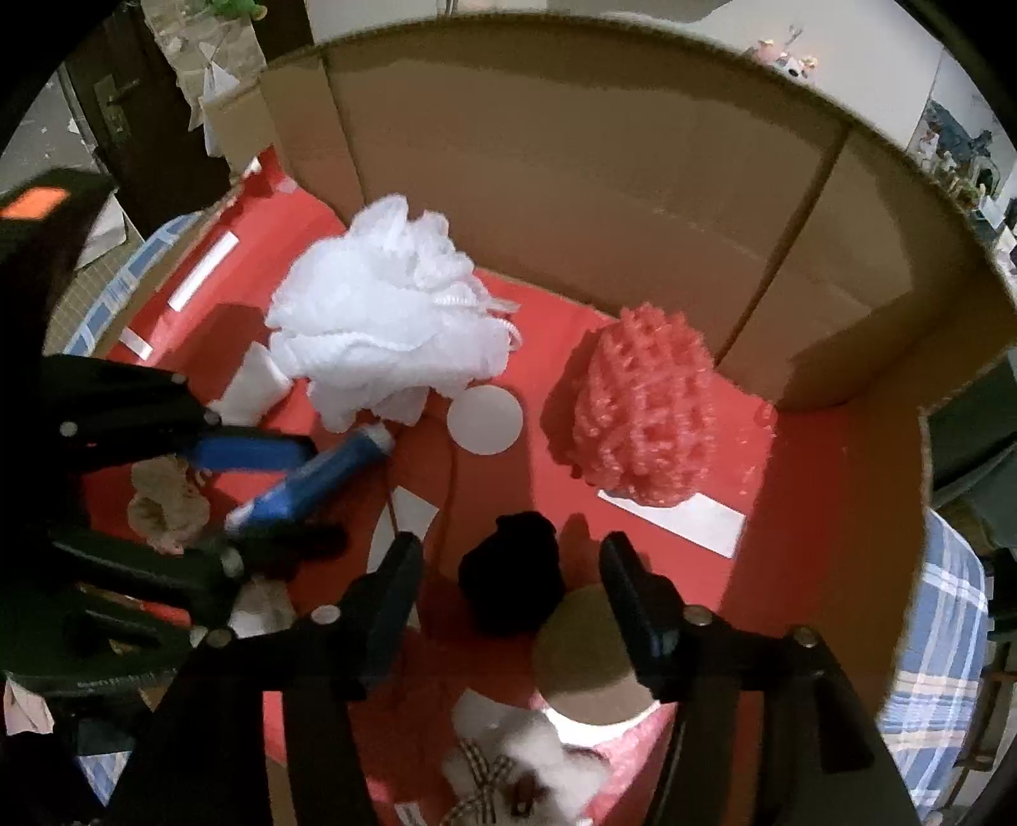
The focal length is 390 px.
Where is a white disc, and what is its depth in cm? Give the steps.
Pixel: (485, 420)
Edge pixels: (445, 420), (524, 420)
Apparent span = 524 − 445 = 79 px
Actual span ≈ 3.3 cm
Distance from the camera = focal length × actual span ÷ apparent span = 390 × 3.3 ÷ 79 = 16.3 cm
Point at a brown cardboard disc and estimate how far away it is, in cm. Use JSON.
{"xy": [588, 661], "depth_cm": 11.8}
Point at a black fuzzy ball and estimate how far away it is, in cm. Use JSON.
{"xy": [512, 588], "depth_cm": 11.3}
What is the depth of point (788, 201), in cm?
8.3
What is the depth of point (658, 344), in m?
0.119
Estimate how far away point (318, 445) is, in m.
0.159
